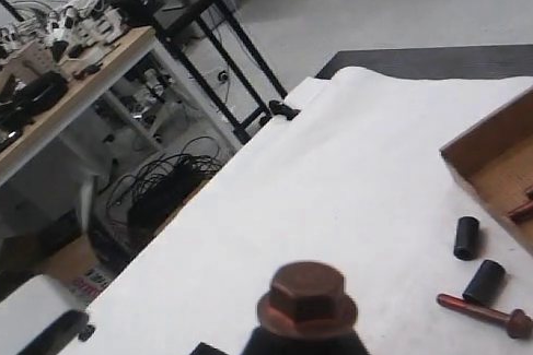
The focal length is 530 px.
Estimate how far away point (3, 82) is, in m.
2.059
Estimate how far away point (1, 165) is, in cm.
159.6
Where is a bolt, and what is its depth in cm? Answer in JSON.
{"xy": [306, 304], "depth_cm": 10.2}
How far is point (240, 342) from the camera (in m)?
0.511
